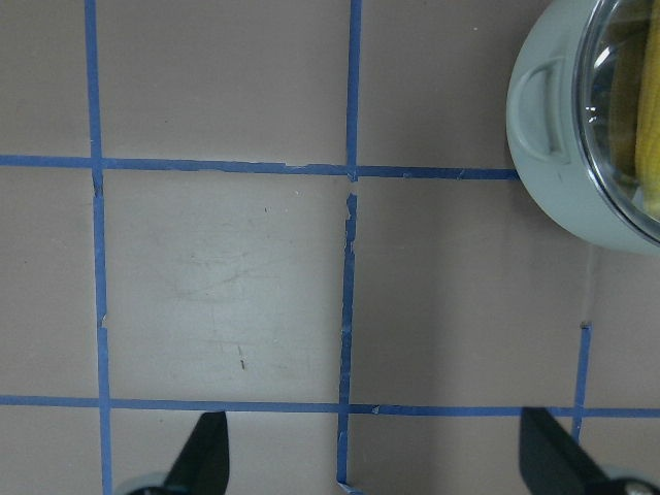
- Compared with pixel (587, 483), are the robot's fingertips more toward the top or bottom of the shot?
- Top.
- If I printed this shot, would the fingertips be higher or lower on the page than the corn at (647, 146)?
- Lower.
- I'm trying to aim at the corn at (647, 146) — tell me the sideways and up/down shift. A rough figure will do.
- 0.23m to the right, then 0.11m up.
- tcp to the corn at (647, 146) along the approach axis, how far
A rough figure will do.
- Around 0.23m.
